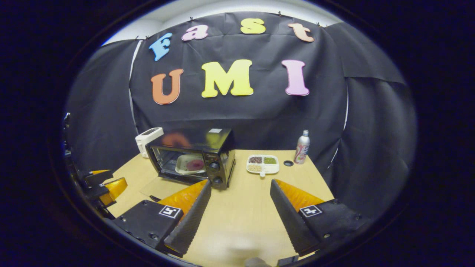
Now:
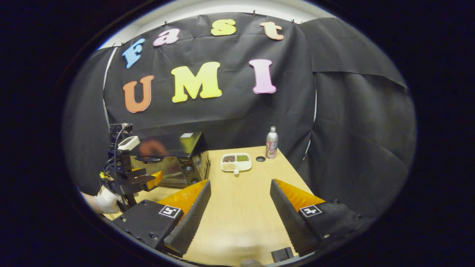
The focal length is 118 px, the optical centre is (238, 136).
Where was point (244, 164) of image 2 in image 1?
[271, 167]
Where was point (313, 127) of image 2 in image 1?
[342, 134]
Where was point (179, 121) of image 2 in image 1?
[207, 116]
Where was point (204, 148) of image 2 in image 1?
[232, 146]
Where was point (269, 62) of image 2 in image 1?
[302, 63]
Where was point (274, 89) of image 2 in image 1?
[307, 92]
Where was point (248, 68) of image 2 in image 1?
[281, 68]
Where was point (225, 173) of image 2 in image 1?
[250, 175]
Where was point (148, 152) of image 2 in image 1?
[171, 144]
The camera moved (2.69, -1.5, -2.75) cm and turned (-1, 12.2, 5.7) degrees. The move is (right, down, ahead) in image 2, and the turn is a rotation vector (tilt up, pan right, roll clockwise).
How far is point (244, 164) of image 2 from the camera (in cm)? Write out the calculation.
Match in image 1: (271, 167)
Lens distortion: too large to triangulate
Depth by eye ≈ 57.7 cm
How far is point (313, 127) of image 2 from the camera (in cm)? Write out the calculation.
Match in image 1: (342, 134)
Lens distortion: too large to triangulate
Depth by eye ≈ 79.9 cm
